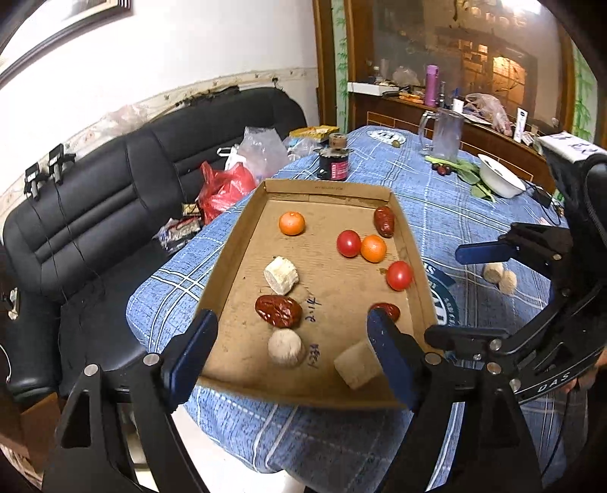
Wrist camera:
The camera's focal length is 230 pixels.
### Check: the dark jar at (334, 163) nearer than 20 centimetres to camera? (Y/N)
N

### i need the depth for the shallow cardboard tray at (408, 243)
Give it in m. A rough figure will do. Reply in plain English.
The distance between the lens and the shallow cardboard tray at (408, 243) is 0.26 metres.

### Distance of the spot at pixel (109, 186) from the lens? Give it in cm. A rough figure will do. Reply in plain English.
Relative to the camera, the spot at pixel (109, 186) sits at a depth of 74 centimetres.

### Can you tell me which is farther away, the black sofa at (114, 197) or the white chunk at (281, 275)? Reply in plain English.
Between the black sofa at (114, 197) and the white chunk at (281, 275), the more distant from the lens is the black sofa.

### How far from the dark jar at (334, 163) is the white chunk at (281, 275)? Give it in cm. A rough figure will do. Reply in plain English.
The distance from the white chunk at (281, 275) to the dark jar at (334, 163) is 27 centimetres.

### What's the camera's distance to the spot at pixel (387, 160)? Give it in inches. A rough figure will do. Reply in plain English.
The spot at pixel (387, 160) has a depth from the camera of 19 inches.

